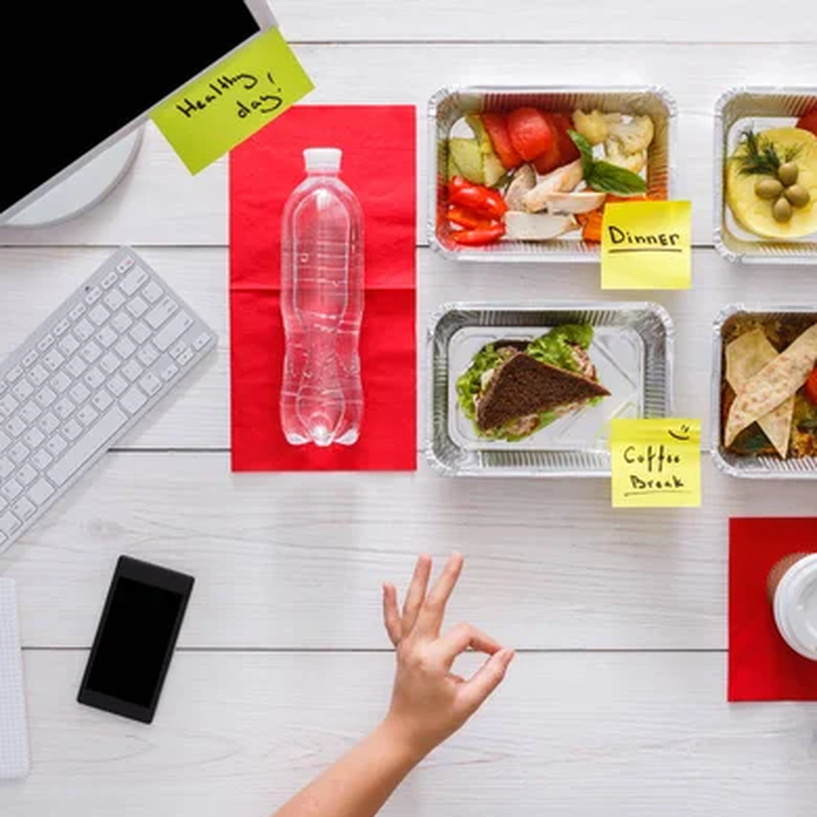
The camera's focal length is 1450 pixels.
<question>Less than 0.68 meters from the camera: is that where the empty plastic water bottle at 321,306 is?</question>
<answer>No</answer>
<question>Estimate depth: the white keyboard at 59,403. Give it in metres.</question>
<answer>Roughly 1.28 meters.</answer>
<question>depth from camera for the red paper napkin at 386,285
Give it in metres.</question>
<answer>Somewhere near 1.28 meters.</answer>
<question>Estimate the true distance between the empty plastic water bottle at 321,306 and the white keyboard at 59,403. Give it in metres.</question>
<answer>0.25 meters or so.</answer>
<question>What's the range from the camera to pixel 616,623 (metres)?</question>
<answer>It's roughly 1.30 meters from the lens.</answer>
